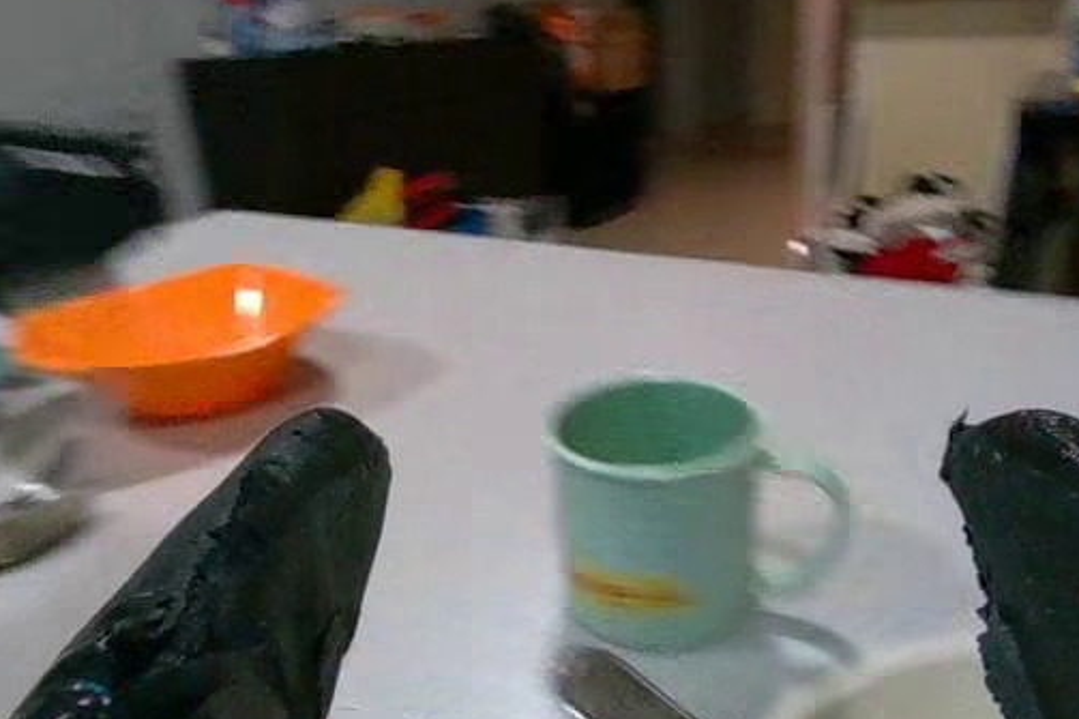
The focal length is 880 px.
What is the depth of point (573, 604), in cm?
31.1
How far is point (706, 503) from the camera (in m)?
0.285
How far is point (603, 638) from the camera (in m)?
0.304
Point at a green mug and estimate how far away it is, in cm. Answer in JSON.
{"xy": [663, 509], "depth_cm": 28.4}
